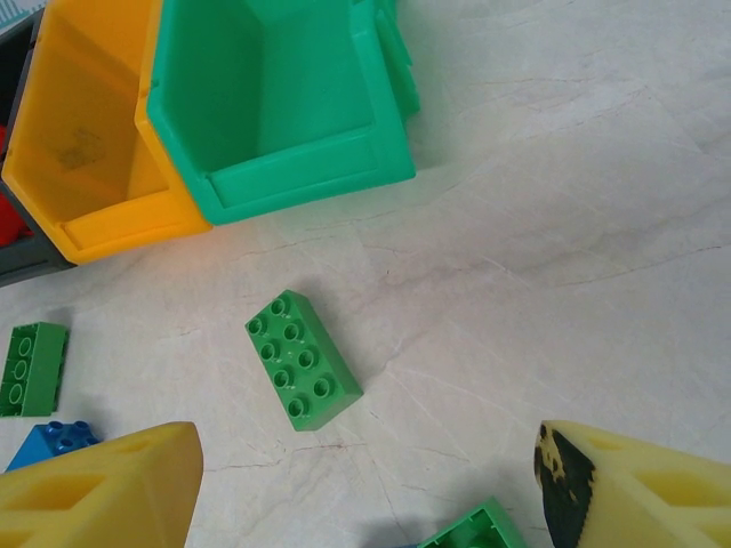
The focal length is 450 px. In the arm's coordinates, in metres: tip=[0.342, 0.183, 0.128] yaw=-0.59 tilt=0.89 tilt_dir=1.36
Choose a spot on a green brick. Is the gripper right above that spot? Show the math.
Green brick: at (486, 528)
Spot straight below the gripper: (477, 440)
Error right in the image: about 0.003 m
Error up in the image: about -0.030 m
Image right, in the arm's axes = (cos(yaw), sin(yaw)) = (cos(-0.59), sin(-0.59)) = (0.831, -0.556)
Image up, in the arm's axes = (-sin(yaw), cos(yaw)) = (0.556, 0.831)
Move = error right * image right + error up * image up = 0.003 * (0.831, -0.556) + (-0.030) * (0.556, 0.831) = (-0.014, -0.027) m
Goal = tip + move = (0.342, 0.183) + (-0.014, -0.027) = (0.328, 0.156) m
Length of the move = sqrt((-0.014)^2 + (-0.027)^2) = 0.030 m
Lined up (within 0.02 m)? 0.030 >= 0.02, so no
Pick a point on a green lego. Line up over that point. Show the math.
Green lego: at (313, 381)
Spot straight below the gripper: (477, 440)
Error right in the image: about -0.068 m
Error up in the image: about 0.026 m
Image right, in the arm's axes = (cos(yaw), sin(yaw)) = (cos(-0.59), sin(-0.59)) = (0.831, -0.556)
Image up, in the arm's axes = (-sin(yaw), cos(yaw)) = (0.556, 0.831)
Move = error right * image right + error up * image up = -0.068 * (0.831, -0.556) + 0.026 * (0.556, 0.831) = (-0.042, 0.059) m
Goal = tip + move = (0.342, 0.183) + (-0.042, 0.059) = (0.300, 0.242) m
Length of the move = sqrt((-0.042)^2 + 0.059^2) = 0.072 m
Lined up before moving (within 0.02 m)? 0.072 >= 0.02, so no
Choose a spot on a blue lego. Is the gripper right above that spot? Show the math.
Blue lego: at (49, 440)
Spot straight below the gripper: (477, 440)
Error right in the image: about -0.246 m
Error up in the image: about 0.000 m
Image right, in the arm's axes = (cos(yaw), sin(yaw)) = (cos(-0.59), sin(-0.59)) = (0.831, -0.556)
Image up, in the arm's axes = (-sin(yaw), cos(yaw)) = (0.556, 0.831)
Move = error right * image right + error up * image up = -0.246 * (0.831, -0.556) + 0.000 * (0.556, 0.831) = (-0.204, 0.137) m
Goal = tip + move = (0.342, 0.183) + (-0.204, 0.137) = (0.138, 0.320) m
Length of the move = sqrt((-0.204)^2 + 0.137^2) = 0.246 m
Lined up (within 0.02 m)? 0.246 >= 0.02, so no
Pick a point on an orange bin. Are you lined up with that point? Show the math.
Orange bin: at (95, 177)
Spot straight below the gripper: (477, 440)
Error right in the image: about -0.245 m
Error up in the image: about 0.175 m
Image right, in the arm's axes = (cos(yaw), sin(yaw)) = (cos(-0.59), sin(-0.59)) = (0.831, -0.556)
Image up, in the arm's axes = (-sin(yaw), cos(yaw)) = (0.556, 0.831)
Move = error right * image right + error up * image up = -0.245 * (0.831, -0.556) + 0.175 * (0.556, 0.831) = (-0.106, 0.282) m
Goal = tip + move = (0.342, 0.183) + (-0.106, 0.282) = (0.236, 0.465) m
Length of the move = sqrt((-0.106)^2 + 0.282^2) = 0.301 m
Lined up (within 0.02 m)? 0.301 >= 0.02, so no
